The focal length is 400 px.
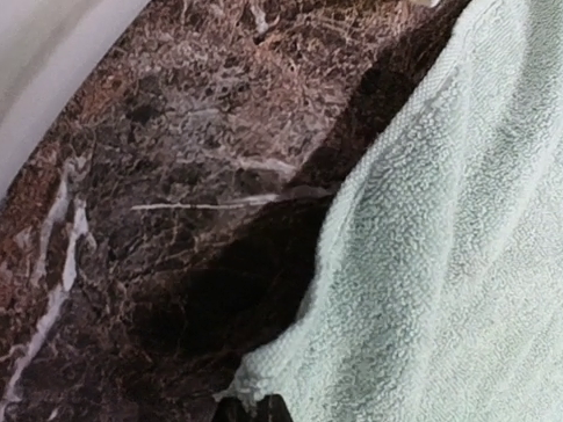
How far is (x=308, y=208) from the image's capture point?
11.9 centimetres

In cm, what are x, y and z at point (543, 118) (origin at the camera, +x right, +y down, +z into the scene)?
(10.4, -3.5, 13.2)

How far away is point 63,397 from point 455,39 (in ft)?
0.59

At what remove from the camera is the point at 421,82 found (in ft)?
0.41

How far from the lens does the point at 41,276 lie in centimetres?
10.1

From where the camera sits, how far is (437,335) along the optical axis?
12.6 centimetres

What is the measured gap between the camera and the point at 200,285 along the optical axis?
0.369 feet

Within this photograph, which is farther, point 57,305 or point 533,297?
point 533,297

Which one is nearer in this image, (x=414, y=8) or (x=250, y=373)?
(x=250, y=373)

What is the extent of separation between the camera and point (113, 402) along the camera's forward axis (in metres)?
0.11

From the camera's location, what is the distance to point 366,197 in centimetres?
12.0

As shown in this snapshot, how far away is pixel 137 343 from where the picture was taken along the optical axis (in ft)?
0.36

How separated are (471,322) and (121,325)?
119 millimetres

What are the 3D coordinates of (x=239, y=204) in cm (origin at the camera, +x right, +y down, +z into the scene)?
(-1.2, -0.2, 11.4)

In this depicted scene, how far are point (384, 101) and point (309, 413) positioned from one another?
10.4cm

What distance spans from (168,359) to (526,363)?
5.56 inches

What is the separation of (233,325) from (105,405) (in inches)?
1.95

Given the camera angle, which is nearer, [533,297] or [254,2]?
[254,2]

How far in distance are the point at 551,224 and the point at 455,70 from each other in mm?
75

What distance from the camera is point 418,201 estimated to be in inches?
4.76

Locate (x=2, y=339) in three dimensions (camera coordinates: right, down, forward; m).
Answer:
(-0.086, 0.041, 0.098)
